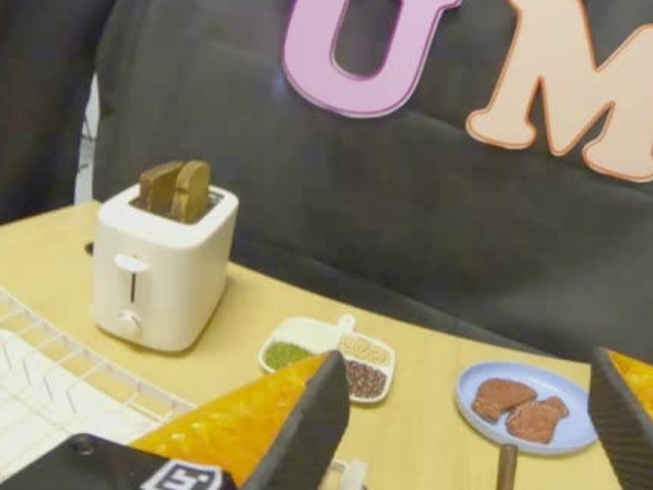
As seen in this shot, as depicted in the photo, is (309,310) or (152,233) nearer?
(152,233)

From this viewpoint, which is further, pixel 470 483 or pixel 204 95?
pixel 204 95

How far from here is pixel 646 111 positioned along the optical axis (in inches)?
26.73

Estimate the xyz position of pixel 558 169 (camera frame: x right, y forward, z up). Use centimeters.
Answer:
(38.0, 75.1, 13.9)

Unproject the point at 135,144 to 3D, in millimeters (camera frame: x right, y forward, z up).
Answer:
(-408, 973, 212)

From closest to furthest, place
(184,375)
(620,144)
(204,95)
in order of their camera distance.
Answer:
(184,375)
(620,144)
(204,95)

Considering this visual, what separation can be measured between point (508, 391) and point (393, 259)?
364mm

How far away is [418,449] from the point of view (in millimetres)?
505

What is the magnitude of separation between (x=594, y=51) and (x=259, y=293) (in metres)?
0.714

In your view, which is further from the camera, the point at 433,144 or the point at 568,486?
the point at 433,144

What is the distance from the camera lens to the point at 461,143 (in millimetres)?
790

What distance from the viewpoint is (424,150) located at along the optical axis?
812 mm

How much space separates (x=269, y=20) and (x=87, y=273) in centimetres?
57.9

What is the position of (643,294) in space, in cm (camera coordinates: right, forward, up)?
(54.0, 75.2, -12.2)

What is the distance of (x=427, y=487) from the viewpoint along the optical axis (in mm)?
449

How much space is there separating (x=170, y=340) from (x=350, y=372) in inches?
8.69

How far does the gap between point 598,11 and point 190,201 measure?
734 mm

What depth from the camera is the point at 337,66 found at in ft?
2.680

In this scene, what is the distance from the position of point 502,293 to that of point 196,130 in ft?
2.165

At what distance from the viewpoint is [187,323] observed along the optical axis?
0.573m

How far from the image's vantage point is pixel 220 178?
0.937m

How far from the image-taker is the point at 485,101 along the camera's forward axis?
759 millimetres

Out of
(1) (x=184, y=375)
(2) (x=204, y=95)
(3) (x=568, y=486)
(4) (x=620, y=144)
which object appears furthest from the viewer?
(2) (x=204, y=95)
